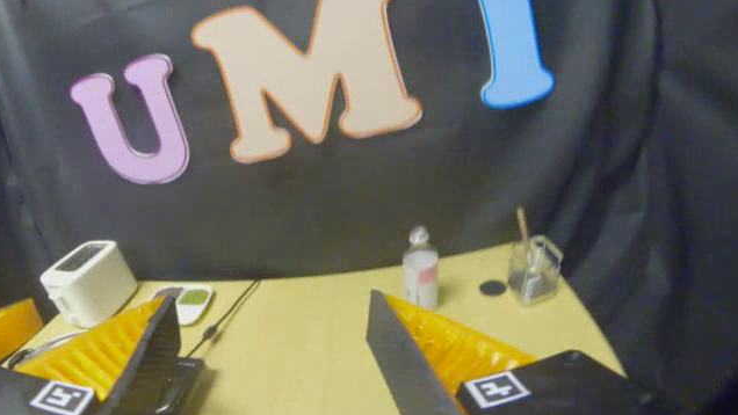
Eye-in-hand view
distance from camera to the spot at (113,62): 582 millimetres
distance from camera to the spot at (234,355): 613 millimetres
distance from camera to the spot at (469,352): 116 millimetres
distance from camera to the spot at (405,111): 673 millimetres
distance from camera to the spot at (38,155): 675 millimetres
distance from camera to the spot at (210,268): 839 millimetres
